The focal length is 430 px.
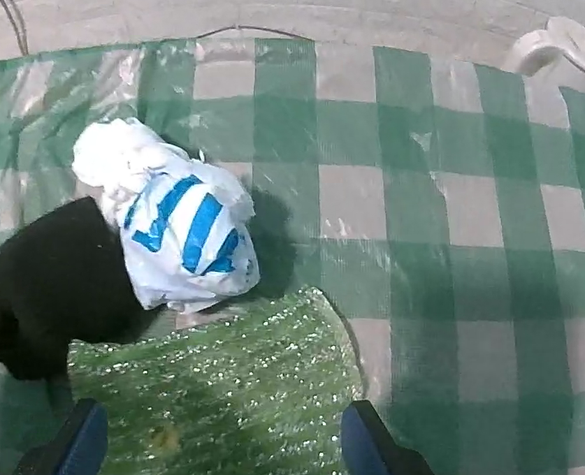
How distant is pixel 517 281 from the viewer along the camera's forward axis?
0.179 m

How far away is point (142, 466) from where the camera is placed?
13.2 centimetres

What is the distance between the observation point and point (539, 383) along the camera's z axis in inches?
6.31

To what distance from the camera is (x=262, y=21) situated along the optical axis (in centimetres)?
66.2

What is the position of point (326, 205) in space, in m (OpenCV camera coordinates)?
(0.015, -0.014, 0.187)

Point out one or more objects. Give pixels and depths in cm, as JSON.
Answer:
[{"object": "black sock roll", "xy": [47, 295], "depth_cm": 12.9}, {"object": "counter", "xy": [486, 212], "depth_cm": 19.0}, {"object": "white-and-blue plastic bag", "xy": [187, 232], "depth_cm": 13.4}, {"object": "green bubble-wrap sheet", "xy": [229, 406], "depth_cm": 14.7}]

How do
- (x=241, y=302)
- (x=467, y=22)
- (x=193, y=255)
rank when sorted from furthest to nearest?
(x=467, y=22) → (x=241, y=302) → (x=193, y=255)

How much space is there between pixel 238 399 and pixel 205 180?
79 mm

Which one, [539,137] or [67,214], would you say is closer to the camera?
[67,214]

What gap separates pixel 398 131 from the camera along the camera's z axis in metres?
0.199

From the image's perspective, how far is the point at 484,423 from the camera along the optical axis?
154mm

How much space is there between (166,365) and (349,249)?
8.8 centimetres

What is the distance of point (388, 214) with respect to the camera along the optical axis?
0.187m

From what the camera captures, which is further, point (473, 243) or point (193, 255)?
point (473, 243)

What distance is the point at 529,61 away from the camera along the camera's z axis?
466 mm

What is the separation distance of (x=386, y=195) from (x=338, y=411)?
0.094 meters

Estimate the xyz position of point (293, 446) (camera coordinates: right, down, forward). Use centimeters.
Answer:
(0.2, 7.7, 14.7)

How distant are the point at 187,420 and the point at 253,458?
0.093ft
